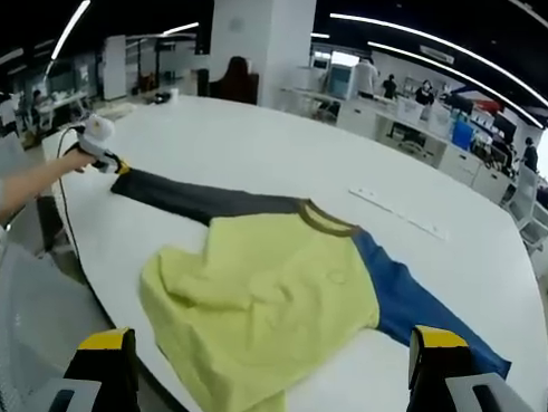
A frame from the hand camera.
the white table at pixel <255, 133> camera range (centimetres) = 89.3
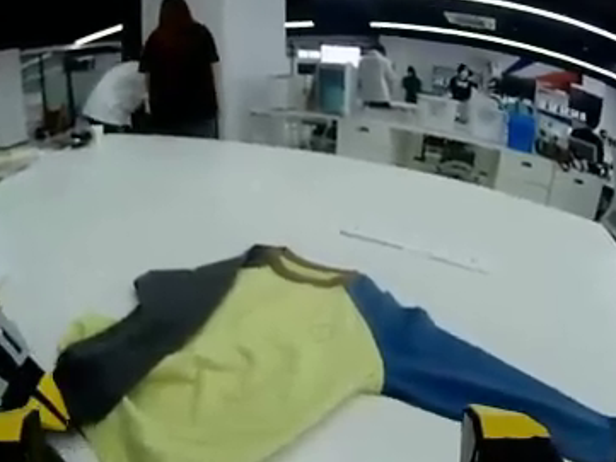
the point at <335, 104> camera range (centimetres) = 253.6
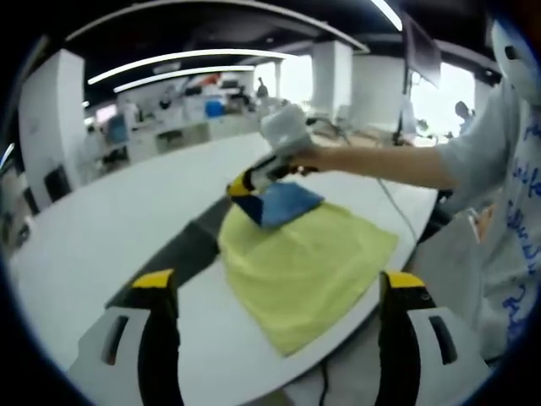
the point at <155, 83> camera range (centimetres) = 413.5
